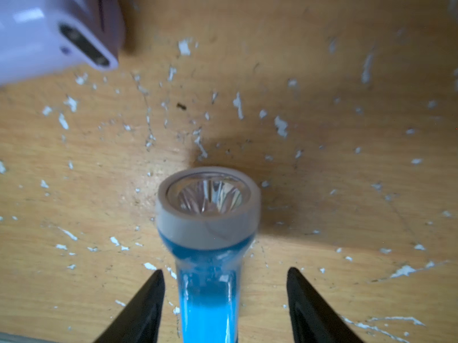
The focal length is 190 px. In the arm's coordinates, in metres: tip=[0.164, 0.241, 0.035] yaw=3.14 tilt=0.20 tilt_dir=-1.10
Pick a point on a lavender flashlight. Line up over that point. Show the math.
Lavender flashlight: at (17, 38)
Going straight down, the gripper lands at: (228, 282)
Error right in the picture ≈ -0.081 m
Error up in the picture ≈ 0.100 m
Picture right, in the arm's axes = (cos(yaw), sin(yaw)) = (cos(3.14), sin(3.14)) = (-1.000, 0.002)
Picture up, in the arm's axes = (-sin(yaw), cos(yaw)) = (-0.002, -1.000)
Move = error right × picture right + error up × picture up = -0.081 × (-1.000, 0.002) + 0.100 × (-0.002, -1.000) = (0.081, -0.100) m
New position = tip + move = (0.164, 0.241) + (0.081, -0.100) = (0.245, 0.141) m
Distance to move = √(0.081² + (-0.100)²) = 0.129 m
Lined up before moving (within 0.02 m)? 0.129 ≥ 0.02, so no
